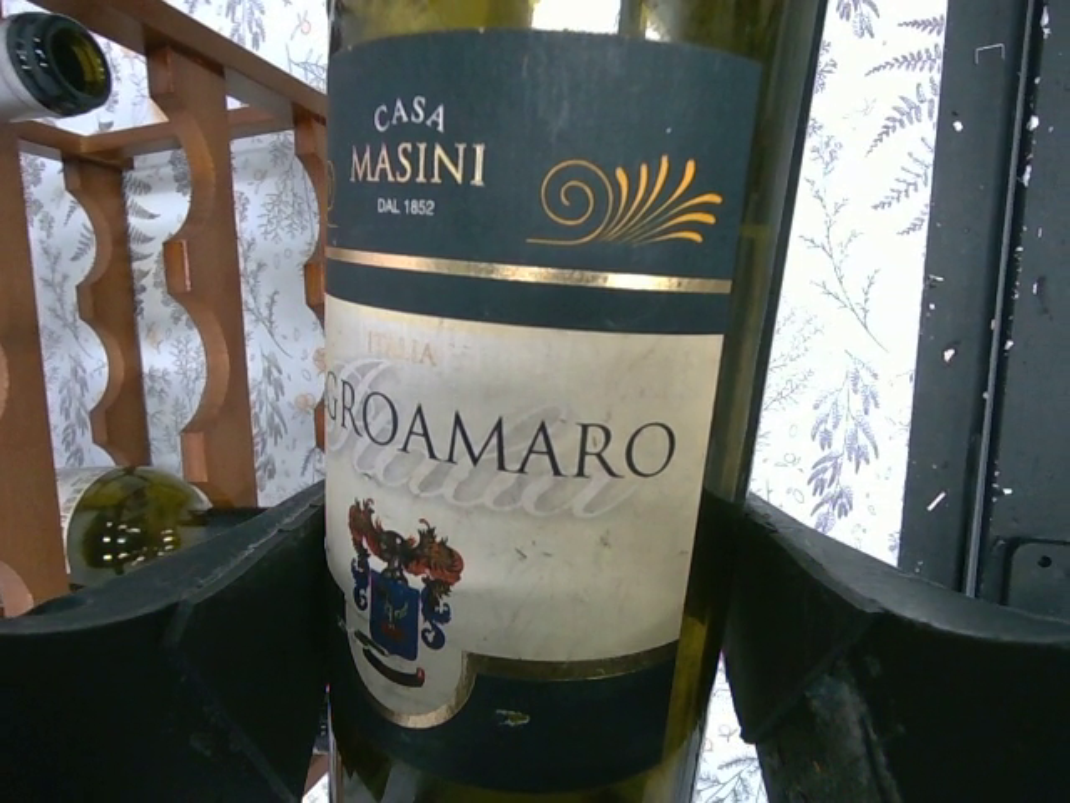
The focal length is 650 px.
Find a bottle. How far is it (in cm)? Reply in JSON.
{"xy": [562, 176], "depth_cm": 7.5}
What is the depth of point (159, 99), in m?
0.317
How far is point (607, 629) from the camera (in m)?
0.091
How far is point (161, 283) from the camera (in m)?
0.517
